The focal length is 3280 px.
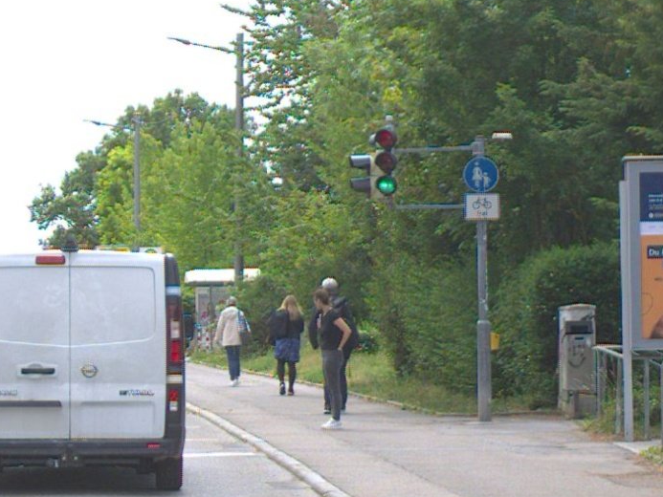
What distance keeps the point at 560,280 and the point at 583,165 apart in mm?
1555

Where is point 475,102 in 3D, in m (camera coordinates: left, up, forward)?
(-1.89, 1.92, 43.60)

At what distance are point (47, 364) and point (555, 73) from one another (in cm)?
1962

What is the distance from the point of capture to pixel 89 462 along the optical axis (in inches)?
990

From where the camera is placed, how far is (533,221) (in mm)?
44640

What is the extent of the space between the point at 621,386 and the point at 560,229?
18.0 feet

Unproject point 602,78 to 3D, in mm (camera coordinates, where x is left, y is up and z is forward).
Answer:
(-3049, 1901, 37198)

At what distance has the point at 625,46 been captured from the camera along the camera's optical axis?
3659cm

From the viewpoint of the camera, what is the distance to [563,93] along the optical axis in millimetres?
44256

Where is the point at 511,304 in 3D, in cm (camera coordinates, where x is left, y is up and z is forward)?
(-250, -78, 4594)

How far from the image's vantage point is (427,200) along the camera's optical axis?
47.7 meters

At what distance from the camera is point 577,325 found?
42533mm

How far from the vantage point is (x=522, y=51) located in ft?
148

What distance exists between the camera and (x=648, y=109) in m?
36.3

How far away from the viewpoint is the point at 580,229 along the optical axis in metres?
44.2
